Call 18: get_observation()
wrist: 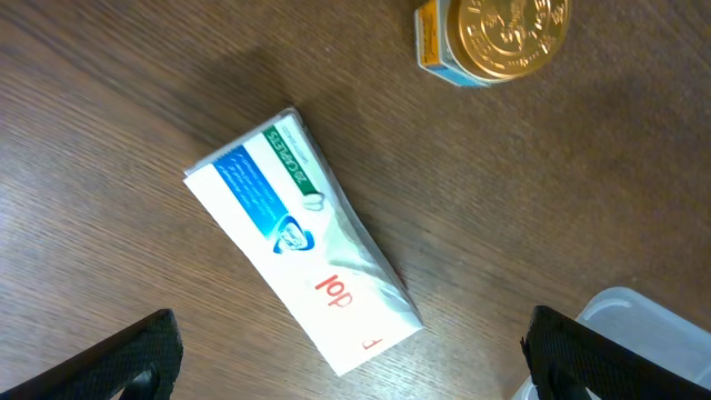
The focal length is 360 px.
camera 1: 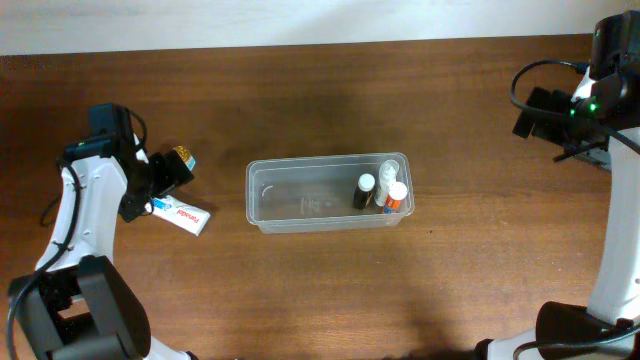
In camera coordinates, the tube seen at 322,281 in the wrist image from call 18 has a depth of 0.157 m.
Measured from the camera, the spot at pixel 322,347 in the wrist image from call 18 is 0.169 m away.
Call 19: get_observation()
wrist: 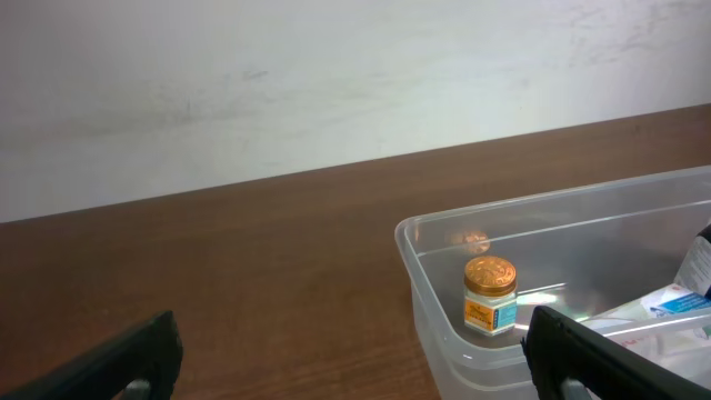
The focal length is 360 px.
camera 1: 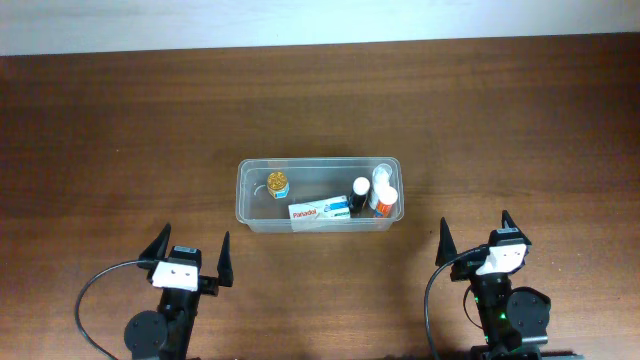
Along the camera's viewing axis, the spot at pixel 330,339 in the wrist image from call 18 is 0.168 m out.
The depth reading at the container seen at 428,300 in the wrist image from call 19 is 0.212 m.
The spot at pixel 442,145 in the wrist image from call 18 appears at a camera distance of 0.181 m.
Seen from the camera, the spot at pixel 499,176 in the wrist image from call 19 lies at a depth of 0.541 m.
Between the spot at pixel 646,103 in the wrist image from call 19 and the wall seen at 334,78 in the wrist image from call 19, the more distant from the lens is the spot at pixel 646,103 in the wrist image from call 19.
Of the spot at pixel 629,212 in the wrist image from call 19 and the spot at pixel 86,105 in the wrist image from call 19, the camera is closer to the spot at pixel 629,212 in the wrist image from call 19.
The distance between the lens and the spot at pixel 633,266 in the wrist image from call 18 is 0.221 m.
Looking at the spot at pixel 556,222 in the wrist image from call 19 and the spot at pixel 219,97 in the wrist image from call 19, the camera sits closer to the spot at pixel 556,222 in the wrist image from call 19.
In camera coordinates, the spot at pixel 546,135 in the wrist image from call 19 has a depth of 0.661 m.
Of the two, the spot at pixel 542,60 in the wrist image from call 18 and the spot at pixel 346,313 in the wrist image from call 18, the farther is the spot at pixel 346,313 in the wrist image from call 18.
